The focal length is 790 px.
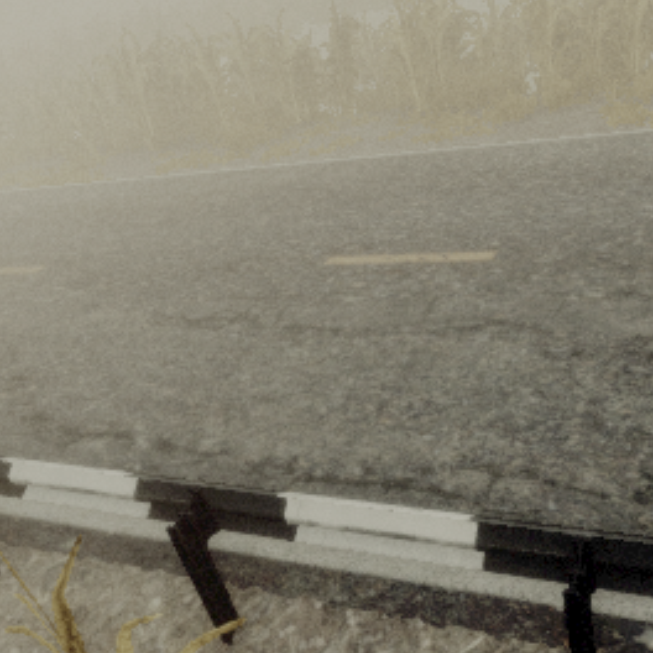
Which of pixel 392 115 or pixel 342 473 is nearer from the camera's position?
pixel 342 473

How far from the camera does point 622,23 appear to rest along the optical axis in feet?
39.1

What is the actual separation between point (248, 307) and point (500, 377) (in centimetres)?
291

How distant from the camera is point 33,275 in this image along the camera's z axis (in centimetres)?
1003

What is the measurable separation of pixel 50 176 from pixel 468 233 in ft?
35.6

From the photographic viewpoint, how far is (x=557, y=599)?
382cm

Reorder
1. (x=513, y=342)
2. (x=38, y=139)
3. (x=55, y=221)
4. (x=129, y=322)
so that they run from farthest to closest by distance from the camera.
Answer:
(x=38, y=139), (x=55, y=221), (x=129, y=322), (x=513, y=342)

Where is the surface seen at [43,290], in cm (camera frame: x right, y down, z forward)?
(-323, -38, 948)

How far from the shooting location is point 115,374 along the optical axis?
7.17 metres

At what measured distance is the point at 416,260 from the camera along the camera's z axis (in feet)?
24.7

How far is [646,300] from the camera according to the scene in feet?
19.2

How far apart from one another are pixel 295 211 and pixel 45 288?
304cm

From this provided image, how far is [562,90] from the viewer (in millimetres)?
11692

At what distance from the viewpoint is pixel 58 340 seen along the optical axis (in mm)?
8131

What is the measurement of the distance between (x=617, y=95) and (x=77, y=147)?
1078 centimetres

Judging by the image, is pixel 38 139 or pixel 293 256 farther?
pixel 38 139

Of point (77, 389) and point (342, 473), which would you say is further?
point (77, 389)

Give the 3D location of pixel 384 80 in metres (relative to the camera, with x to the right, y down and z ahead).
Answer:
(1.20, -4.73, 15.72)

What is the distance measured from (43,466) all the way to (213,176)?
830 cm

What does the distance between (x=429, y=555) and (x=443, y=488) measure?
1.11 meters

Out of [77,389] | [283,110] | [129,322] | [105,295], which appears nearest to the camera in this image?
[77,389]

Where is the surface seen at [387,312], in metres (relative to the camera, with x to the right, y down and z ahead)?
(0.54, -0.10, 6.78)
